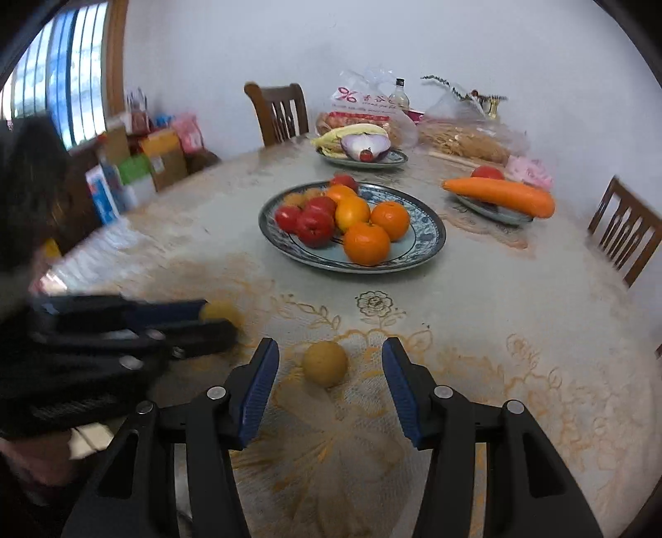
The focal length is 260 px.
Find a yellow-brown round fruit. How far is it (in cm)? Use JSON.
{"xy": [325, 359], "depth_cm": 11.7}
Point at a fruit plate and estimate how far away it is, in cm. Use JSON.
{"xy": [424, 240], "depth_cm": 22.1}
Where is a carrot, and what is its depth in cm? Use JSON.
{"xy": [518, 197], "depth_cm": 26.6}
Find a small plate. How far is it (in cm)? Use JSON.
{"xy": [509, 217], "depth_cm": 27.9}
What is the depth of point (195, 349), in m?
0.11
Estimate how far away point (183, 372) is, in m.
0.12
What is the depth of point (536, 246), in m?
0.26
